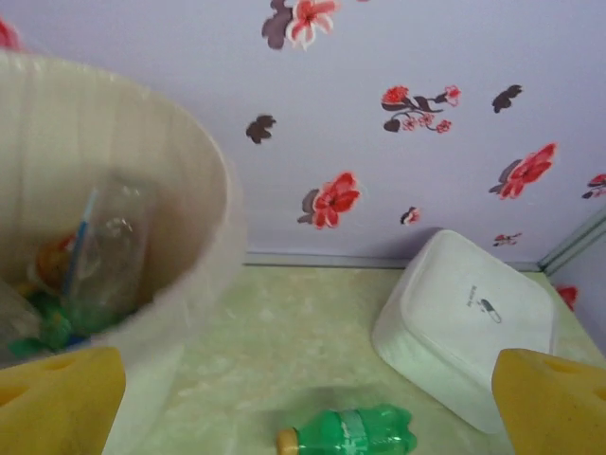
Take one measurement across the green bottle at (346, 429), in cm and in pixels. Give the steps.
Real span ≈ 14.4 cm
Edge pixels: (284, 429), (407, 429)
Span in the image = 407 − 284 = 123 px
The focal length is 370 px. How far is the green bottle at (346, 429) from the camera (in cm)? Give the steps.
Distance = focal length × real span / span in the image = 370 × 14.4 / 123 = 43.3 cm
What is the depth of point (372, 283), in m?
0.64
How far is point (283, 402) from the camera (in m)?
0.46
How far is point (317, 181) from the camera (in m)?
0.54
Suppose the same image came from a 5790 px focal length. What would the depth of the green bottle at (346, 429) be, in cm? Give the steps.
Distance = focal length × real span / span in the image = 5790 × 14.4 / 123 = 677.9 cm
